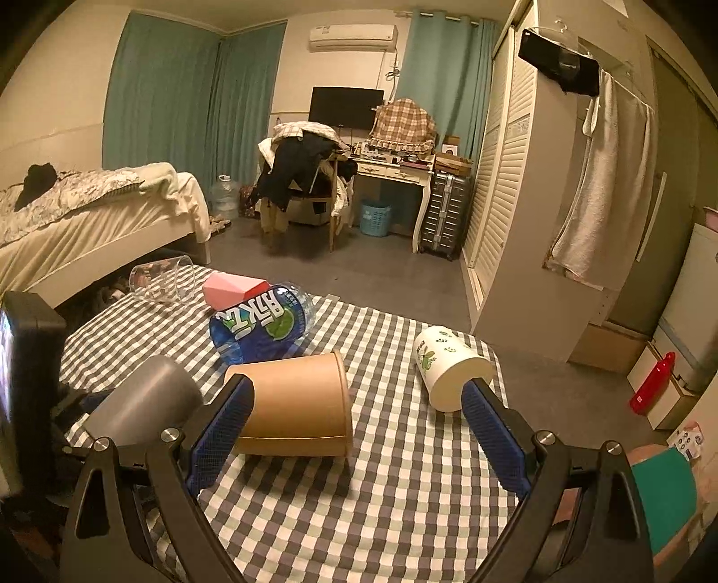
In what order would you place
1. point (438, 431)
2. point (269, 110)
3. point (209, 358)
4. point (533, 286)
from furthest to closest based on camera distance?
1. point (269, 110)
2. point (533, 286)
3. point (209, 358)
4. point (438, 431)

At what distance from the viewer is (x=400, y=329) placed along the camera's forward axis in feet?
1.252

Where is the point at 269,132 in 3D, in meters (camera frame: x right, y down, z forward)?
(-1.015, -1.910, 2.610)

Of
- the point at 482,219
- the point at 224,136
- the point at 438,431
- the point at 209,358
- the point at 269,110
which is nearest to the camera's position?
the point at 438,431

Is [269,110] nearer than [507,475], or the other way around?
[507,475]

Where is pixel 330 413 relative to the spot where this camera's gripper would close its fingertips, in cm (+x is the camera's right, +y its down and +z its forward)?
(-2.0, 3.6, 3.8)

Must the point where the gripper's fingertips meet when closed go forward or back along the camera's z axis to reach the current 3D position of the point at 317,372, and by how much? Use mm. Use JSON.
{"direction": "forward", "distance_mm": 54}

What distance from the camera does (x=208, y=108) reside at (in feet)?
8.165

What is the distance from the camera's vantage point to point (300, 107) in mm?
2357

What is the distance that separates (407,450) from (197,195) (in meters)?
1.645

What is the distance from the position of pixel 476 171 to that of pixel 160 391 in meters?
2.655

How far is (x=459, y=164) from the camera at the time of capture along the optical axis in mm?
1905

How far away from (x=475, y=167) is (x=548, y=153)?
1529mm

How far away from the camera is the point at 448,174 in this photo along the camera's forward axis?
1.960m

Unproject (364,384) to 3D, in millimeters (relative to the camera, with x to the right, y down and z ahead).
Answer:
(6, 88, 284)

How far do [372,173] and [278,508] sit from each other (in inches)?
89.35

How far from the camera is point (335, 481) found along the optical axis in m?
0.184

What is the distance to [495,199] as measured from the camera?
1.534m

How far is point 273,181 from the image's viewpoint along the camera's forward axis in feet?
4.975

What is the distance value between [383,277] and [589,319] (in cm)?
127.7

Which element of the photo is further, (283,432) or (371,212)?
(371,212)

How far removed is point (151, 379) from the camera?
15.1cm

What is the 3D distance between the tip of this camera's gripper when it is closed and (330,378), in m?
0.056

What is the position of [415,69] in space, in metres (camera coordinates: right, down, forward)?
(0.530, -2.170, 1.880)

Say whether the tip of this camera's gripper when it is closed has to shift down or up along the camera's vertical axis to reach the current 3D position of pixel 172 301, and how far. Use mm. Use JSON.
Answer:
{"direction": "up", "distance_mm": 36}

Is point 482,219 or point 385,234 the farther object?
point 385,234

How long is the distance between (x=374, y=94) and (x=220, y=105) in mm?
2039
